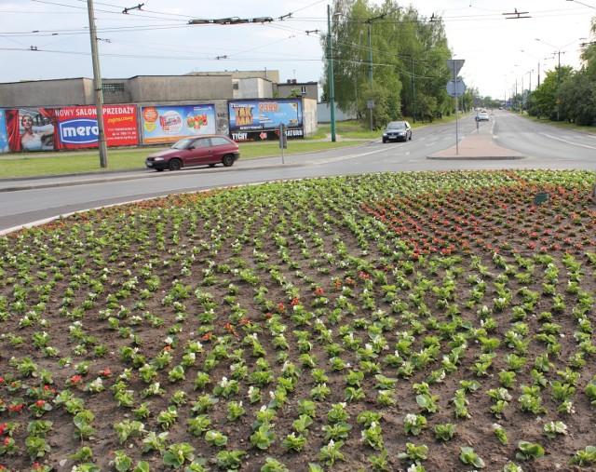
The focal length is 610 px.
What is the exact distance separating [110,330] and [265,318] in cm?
142

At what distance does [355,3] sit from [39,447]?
228ft

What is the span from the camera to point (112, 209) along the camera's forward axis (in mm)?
12039

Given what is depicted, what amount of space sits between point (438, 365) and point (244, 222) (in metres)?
5.69

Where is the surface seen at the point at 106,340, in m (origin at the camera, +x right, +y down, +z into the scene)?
(-1.68, 0.91, 5.36)

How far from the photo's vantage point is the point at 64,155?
1487 inches

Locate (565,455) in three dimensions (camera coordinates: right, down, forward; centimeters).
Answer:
(147, 120, 335)

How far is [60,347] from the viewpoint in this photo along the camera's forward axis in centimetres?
524

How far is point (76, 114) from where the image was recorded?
40.7 metres

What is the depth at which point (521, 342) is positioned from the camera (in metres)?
4.71

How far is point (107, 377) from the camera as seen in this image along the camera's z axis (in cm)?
459

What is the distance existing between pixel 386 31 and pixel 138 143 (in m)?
44.1

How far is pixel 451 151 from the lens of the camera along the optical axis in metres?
28.8

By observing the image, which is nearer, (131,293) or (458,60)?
(131,293)

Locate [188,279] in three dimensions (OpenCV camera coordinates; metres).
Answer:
(-1.25, 0.50, 6.98)

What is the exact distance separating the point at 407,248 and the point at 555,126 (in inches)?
2582

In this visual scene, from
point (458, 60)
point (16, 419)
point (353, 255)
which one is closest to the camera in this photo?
point (16, 419)

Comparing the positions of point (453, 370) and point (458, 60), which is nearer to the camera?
point (453, 370)

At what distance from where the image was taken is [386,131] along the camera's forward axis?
4372 centimetres

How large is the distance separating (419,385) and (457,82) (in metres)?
21.2

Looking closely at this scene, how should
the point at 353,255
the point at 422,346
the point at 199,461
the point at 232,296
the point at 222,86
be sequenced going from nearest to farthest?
the point at 199,461
the point at 422,346
the point at 232,296
the point at 353,255
the point at 222,86

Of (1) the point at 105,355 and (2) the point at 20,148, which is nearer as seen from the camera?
(1) the point at 105,355

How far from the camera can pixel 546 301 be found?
18.1 ft
